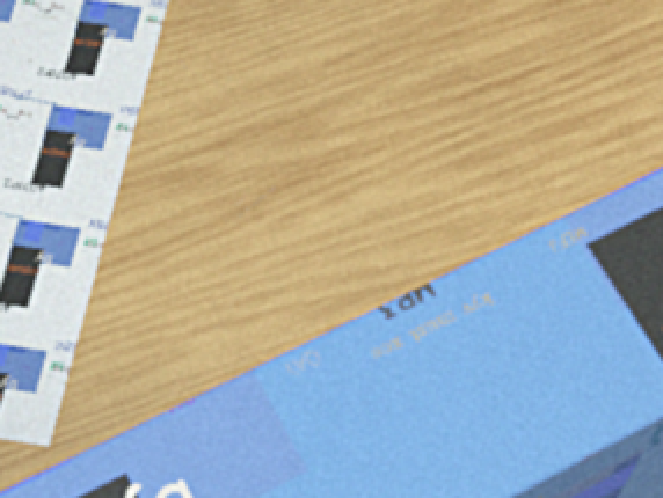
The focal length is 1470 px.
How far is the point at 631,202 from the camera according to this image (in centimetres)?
35.6

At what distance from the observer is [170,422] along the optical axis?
1.096 feet

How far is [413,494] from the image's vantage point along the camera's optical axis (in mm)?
325

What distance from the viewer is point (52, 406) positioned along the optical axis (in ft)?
2.098

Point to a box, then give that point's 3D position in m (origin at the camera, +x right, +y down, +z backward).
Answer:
(395, 496), at (0.014, 0.055, -0.325)
